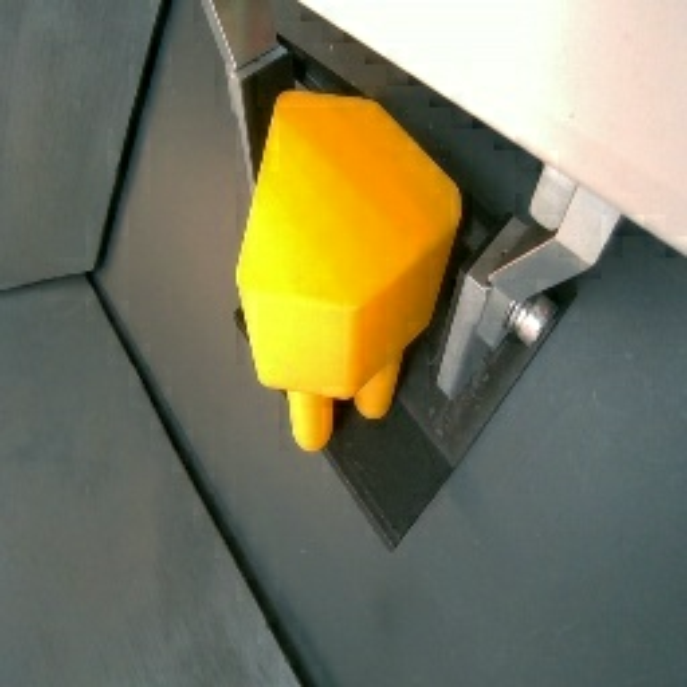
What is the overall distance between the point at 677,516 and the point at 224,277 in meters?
0.249

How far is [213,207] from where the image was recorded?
0.278m

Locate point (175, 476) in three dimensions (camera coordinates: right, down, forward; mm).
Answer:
(-116, 72, 302)

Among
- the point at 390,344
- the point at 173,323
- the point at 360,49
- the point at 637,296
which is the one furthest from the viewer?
the point at 173,323

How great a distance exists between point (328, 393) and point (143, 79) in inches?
10.51

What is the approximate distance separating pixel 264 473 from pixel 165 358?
0.370 feet

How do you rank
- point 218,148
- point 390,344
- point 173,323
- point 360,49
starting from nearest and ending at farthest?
point 390,344 → point 360,49 → point 218,148 → point 173,323

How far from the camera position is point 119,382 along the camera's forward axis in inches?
13.05

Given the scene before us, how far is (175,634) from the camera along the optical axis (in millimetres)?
265

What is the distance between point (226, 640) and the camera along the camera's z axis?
26.3 centimetres

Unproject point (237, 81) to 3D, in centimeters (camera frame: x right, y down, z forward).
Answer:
(-3.1, -6.3, 13.3)

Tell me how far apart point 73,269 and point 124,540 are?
18.3 centimetres

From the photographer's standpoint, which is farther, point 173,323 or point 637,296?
point 173,323

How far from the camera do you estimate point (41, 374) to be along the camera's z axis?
33.8 cm

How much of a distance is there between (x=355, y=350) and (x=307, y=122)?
2.37 inches

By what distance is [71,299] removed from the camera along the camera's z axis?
36.2 cm

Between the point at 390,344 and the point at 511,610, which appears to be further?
the point at 511,610

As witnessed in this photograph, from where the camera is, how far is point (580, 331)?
0.167 m

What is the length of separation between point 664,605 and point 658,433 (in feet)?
0.163

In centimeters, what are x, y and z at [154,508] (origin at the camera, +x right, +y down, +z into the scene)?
(-12.8, 8.8, 29.4)

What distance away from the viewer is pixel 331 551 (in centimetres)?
24.6

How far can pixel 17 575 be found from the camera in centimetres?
28.2

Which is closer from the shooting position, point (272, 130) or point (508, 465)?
point (272, 130)
